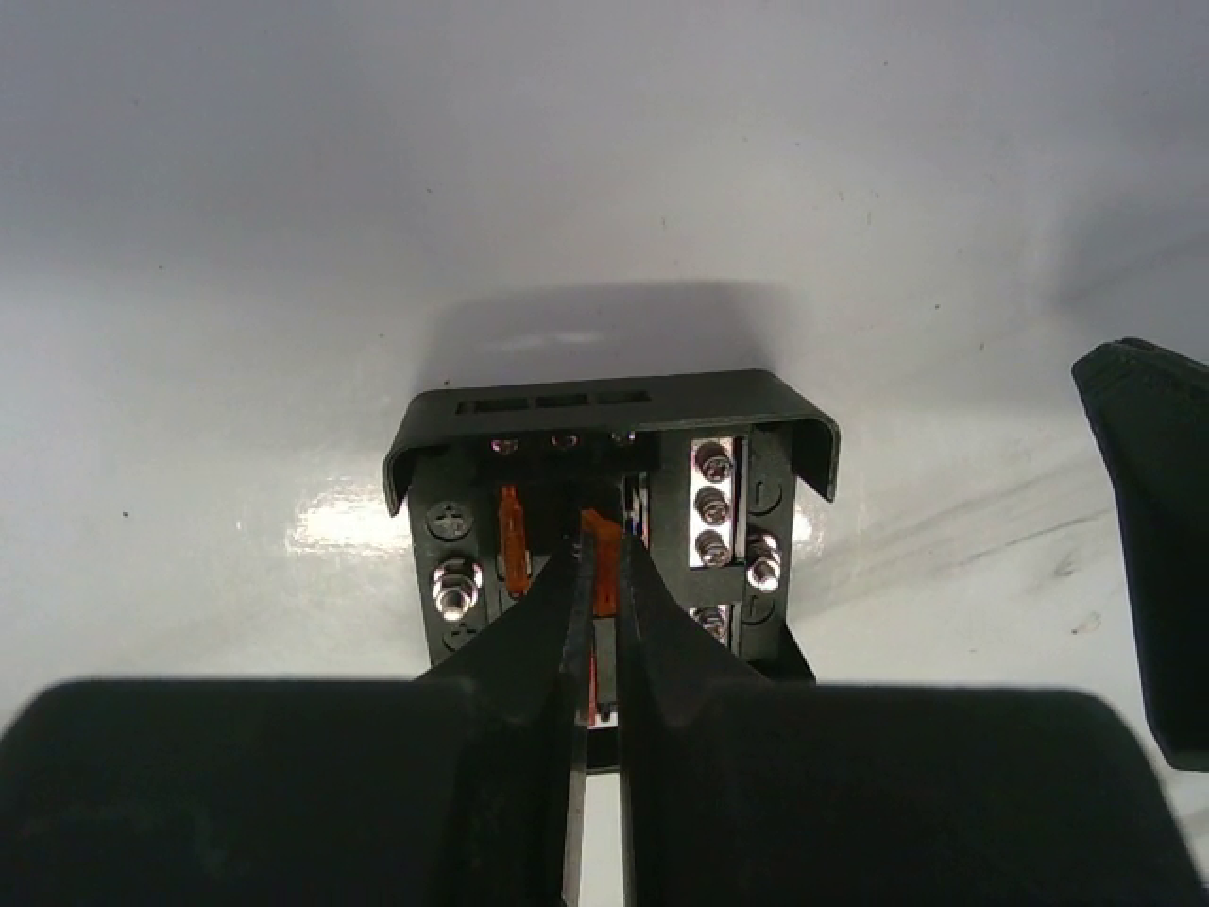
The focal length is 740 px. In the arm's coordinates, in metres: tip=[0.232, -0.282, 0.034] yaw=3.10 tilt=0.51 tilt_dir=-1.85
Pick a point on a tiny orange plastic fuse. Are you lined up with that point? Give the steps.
Tiny orange plastic fuse: at (514, 548)
Going straight down, the gripper lands at: (569, 523)
Offset right in the image ~ -0.012 m
Offset up in the image ~ -0.003 m
Image right, in the arm's axes = (cos(yaw), sin(yaw)) = (cos(3.10), sin(3.10)) = (-0.999, 0.042)
Image up, in the arm's axes = (-sin(yaw), cos(yaw)) = (-0.042, -0.999)
Move = offset right * image right + offset up * image up = -0.012 * (-0.999, 0.042) + (-0.003) * (-0.042, -0.999) = (0.012, 0.002) m
New position = tip + move = (0.232, -0.282) + (0.012, 0.002) = (0.244, -0.280) m
Length of the move = sqrt(0.012**2 + 0.002**2) = 0.012 m
Lined up (within 0.02 m)? 0.012 < 0.02, so yes
